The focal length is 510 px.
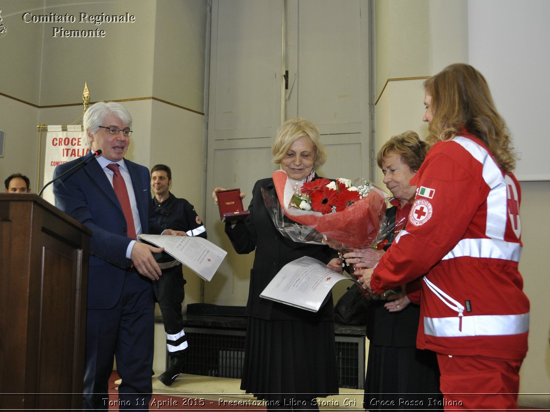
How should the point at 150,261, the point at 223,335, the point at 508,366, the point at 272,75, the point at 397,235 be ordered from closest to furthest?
the point at 508,366 → the point at 397,235 → the point at 150,261 → the point at 223,335 → the point at 272,75

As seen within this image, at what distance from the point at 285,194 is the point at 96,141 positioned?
0.96 m

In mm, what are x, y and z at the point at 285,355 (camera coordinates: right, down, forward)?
(46, 677, 2289)

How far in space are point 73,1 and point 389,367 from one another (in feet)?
17.3

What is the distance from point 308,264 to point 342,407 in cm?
201

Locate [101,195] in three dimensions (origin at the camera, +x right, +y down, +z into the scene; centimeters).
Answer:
(-79, -5, 230)

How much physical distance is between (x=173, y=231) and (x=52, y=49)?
419 cm

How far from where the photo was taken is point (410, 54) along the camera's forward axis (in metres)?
4.16

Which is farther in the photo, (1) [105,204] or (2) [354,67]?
(2) [354,67]

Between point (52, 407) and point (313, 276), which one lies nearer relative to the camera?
point (52, 407)

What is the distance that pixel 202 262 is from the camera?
2.04 m

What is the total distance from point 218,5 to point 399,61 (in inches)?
107

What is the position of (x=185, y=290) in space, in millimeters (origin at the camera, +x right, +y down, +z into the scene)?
(-963, 917, 5485)

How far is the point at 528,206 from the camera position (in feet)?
11.8

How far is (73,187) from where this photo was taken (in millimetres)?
2260

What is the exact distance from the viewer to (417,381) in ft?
6.42

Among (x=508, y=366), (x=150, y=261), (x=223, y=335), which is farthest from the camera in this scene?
(x=223, y=335)

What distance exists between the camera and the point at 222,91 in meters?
5.88

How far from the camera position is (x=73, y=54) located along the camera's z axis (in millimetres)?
5594

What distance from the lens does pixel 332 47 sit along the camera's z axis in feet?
18.0

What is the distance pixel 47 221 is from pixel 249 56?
182 inches

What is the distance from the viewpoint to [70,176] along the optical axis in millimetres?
2267

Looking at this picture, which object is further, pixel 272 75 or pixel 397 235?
pixel 272 75
